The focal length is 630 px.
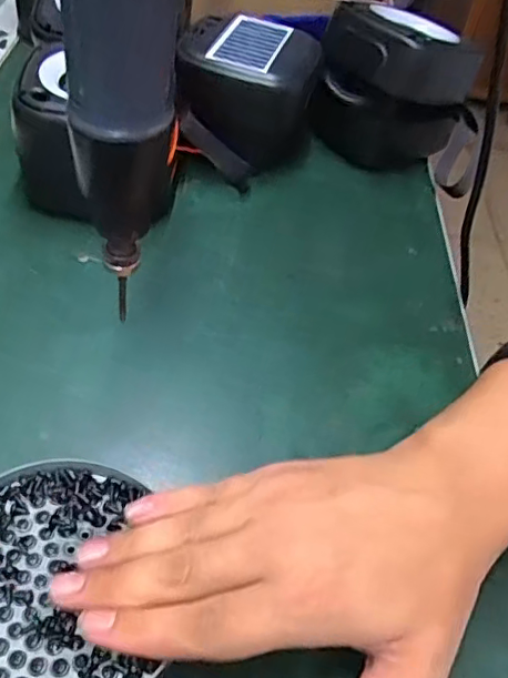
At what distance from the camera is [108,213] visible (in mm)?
215

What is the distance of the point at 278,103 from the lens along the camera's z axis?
47.1 centimetres

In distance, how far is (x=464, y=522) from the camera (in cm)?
26.6

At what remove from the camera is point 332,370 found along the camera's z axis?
0.394m

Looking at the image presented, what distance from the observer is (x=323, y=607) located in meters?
0.232

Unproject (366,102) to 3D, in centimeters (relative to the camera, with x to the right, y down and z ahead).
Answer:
(8.5, -18.1, 51.5)

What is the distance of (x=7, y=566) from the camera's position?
0.862ft

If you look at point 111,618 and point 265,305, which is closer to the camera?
point 111,618

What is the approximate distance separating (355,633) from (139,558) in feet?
0.293

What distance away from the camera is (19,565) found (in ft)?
0.868

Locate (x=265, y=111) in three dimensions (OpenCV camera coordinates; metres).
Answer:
(0.007, -0.164, 0.476)

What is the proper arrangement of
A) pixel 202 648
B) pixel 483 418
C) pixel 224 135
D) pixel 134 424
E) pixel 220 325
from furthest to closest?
pixel 224 135 > pixel 220 325 > pixel 134 424 > pixel 483 418 > pixel 202 648

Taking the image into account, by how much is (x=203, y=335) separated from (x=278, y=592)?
0.194 m

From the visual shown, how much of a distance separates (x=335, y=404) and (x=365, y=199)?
226 mm

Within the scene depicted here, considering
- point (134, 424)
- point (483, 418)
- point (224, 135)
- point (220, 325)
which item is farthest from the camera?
point (224, 135)

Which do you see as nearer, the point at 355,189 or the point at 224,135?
the point at 224,135

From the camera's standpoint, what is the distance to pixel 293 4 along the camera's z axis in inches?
24.41

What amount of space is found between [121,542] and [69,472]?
5.1cm

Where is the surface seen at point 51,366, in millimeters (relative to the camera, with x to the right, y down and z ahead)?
(-120, 16, 363)

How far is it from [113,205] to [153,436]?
0.522 feet

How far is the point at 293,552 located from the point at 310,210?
1.060 feet

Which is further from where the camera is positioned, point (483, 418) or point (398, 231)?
point (398, 231)

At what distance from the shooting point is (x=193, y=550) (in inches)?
9.89
